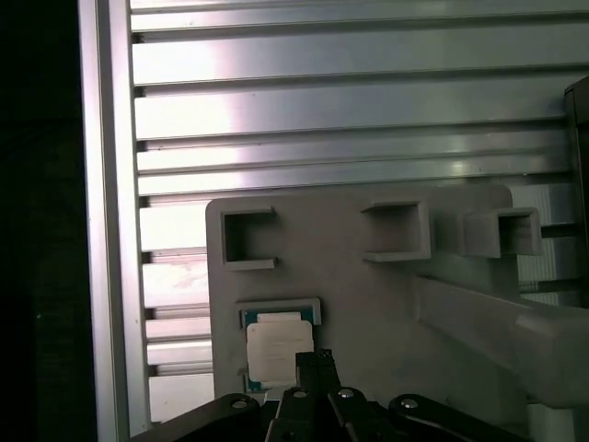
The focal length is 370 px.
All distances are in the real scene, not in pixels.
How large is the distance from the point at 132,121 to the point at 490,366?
310mm

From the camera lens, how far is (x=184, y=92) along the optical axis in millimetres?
265

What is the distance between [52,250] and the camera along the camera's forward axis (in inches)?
42.49

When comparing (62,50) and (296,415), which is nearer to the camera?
(296,415)

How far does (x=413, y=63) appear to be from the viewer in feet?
0.87

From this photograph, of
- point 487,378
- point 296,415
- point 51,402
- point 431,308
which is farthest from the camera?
point 51,402

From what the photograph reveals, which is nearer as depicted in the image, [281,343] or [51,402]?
[281,343]

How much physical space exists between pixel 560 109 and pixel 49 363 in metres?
1.31

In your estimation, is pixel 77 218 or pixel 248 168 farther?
pixel 77 218

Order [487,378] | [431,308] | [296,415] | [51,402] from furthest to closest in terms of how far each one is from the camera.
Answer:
[51,402]
[487,378]
[431,308]
[296,415]

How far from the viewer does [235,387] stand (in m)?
0.25

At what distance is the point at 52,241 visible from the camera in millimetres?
1080

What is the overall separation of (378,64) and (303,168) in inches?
3.72

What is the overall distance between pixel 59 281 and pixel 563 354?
1.25 metres

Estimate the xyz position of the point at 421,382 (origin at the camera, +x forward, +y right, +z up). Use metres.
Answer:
(0.253, 0.090, -0.110)

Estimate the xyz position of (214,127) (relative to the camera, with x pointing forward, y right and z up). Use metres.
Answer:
(0.262, -0.056, 0.070)

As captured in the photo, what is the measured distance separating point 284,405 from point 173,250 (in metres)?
0.18

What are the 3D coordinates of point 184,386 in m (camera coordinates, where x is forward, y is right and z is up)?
(0.256, -0.076, -0.114)

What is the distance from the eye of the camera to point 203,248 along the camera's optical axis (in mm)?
261

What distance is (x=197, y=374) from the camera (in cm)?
25.7

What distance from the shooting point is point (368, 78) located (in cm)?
26.7

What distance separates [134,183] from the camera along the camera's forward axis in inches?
10.27

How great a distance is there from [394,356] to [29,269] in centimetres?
118.4
